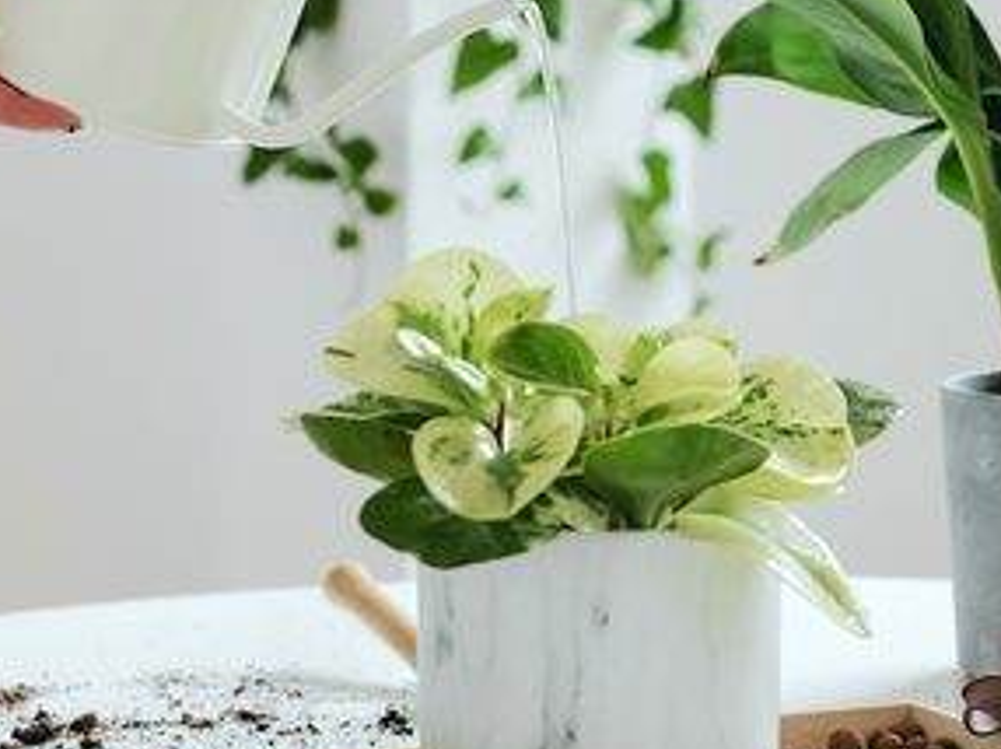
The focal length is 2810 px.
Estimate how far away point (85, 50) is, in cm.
113.0
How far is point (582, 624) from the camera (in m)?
1.016
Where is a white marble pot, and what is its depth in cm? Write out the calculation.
Position in the image: (603, 701)
Edge pixels: (421, 691), (775, 712)
Size in the image = sqrt((775 - 421)^2 + (712 - 691)^2) = 355 px
Physical size ≈ 12.9 cm
Depth = focal length * physical size / size in the image = 2810 * 12.9 / 355 = 102.1 cm
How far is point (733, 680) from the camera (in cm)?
102.2
